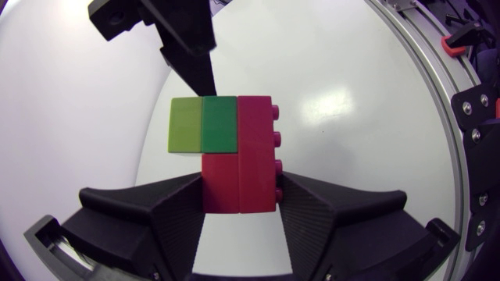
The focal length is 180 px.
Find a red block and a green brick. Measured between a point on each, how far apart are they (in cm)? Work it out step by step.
Red block: pixel (219, 164), depth ≈ 8.1 cm
Green brick: pixel (219, 125), depth ≈ 8.5 cm
Gap across the image ≈ 1.8 cm
Depth gap = 8.5 - 8.1 = 0.4 cm
Distance = √(gap across the image² + depth gap²) = √(1.8² + 0.4²) = 1.8 cm
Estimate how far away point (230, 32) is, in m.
0.530
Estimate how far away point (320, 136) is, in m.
0.215
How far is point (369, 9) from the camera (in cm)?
21.6
